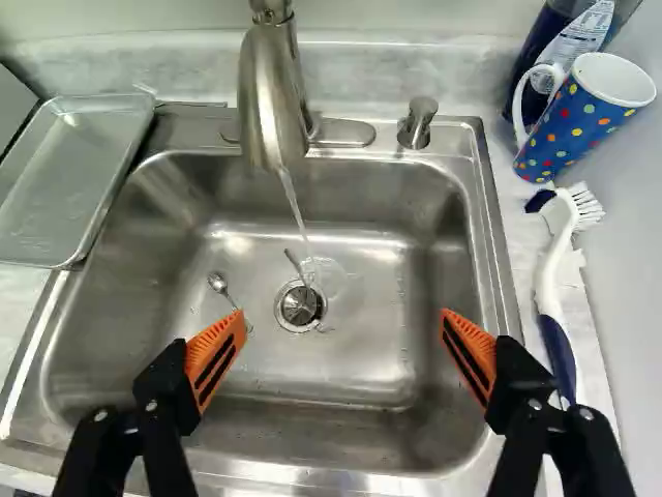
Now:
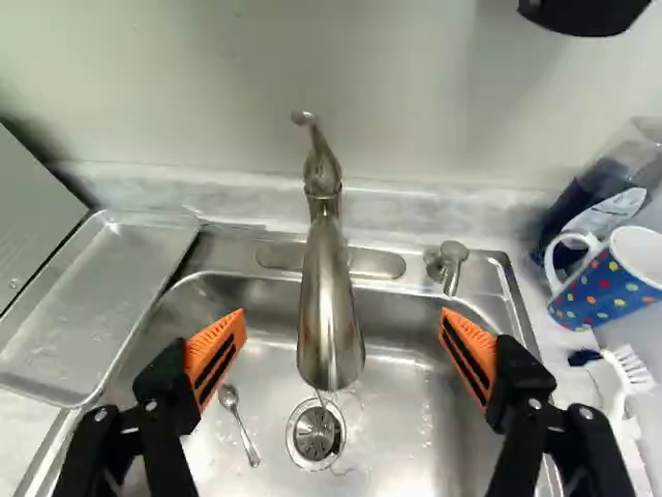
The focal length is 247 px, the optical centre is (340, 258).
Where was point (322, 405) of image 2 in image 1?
[305, 284]
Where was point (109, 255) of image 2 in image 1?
[68, 143]
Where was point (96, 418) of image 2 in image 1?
on the gripper
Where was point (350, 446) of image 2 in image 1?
[331, 312]
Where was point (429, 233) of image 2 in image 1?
[403, 100]
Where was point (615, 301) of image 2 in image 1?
[574, 132]
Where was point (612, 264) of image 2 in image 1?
[573, 87]
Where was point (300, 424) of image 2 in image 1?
[286, 299]
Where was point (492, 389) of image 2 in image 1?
on the gripper
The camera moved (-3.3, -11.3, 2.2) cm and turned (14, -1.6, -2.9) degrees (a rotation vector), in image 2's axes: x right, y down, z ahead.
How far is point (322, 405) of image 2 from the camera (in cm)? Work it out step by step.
Match in image 1: (305, 284)
Lens distortion: small
With the camera's turn undone = (305, 284) rotated by (-14, 1.6, 2.9) degrees = (307, 346)
Disparity in y = 346 - 405 = -59 px
Pixels from centre = 346 - 258 = 88 px
Depth = (focal length * move down - pixels from centre * move ahead) / disparity = (247 * (-11.3) - 88 * 2.2) / (-59) = (-2791.1 - 193.6) / (-59) = -2984.7 / (-59) = 50.6 cm
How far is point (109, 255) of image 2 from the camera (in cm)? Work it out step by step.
Match in image 1: (68, 143)
Lens distortion: too large to triangulate
Estimated depth: about 45.7 cm
